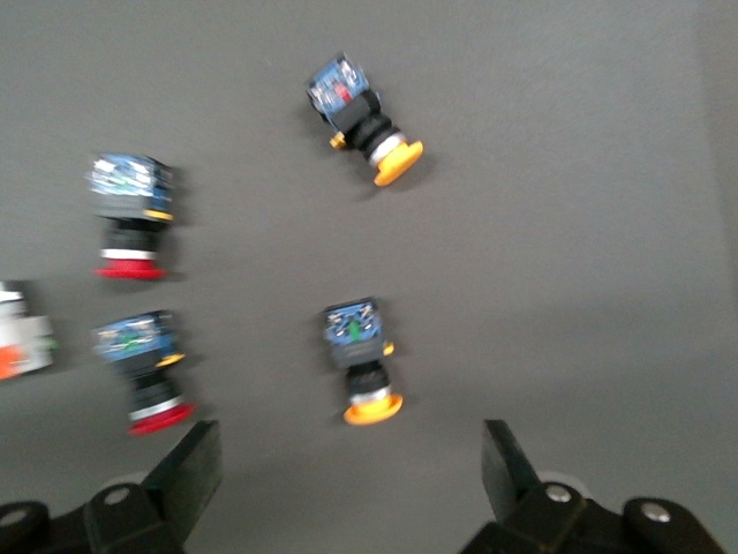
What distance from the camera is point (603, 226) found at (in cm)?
31.4

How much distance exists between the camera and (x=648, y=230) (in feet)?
1.035

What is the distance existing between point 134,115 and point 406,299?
0.223m

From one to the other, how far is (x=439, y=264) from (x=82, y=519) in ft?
0.816

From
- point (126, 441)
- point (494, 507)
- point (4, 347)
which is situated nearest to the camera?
point (494, 507)

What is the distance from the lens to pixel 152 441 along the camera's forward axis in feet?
1.044

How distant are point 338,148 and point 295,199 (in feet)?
0.148

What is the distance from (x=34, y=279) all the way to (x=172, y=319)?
9.8 centimetres

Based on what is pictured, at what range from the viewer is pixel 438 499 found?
1.077 feet

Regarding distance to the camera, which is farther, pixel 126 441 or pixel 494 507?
pixel 126 441

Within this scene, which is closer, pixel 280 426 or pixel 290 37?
pixel 290 37

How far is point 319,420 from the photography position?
321mm

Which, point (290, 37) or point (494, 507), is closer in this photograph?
point (494, 507)

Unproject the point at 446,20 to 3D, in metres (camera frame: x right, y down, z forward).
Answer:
(0.050, -0.174, 0.299)

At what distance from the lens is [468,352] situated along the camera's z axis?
1.049 feet

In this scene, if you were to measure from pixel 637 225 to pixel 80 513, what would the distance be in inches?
13.59

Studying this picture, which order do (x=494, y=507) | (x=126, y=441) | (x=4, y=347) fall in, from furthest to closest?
1. (x=126, y=441)
2. (x=4, y=347)
3. (x=494, y=507)

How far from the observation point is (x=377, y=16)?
0.976ft

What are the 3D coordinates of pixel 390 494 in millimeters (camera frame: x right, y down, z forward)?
(13, 159, 327)

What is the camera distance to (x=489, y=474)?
13.9 cm

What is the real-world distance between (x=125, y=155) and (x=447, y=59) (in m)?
0.219

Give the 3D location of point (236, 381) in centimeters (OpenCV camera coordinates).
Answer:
(-9.6, 7.3, 31.6)

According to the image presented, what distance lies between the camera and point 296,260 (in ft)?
1.017
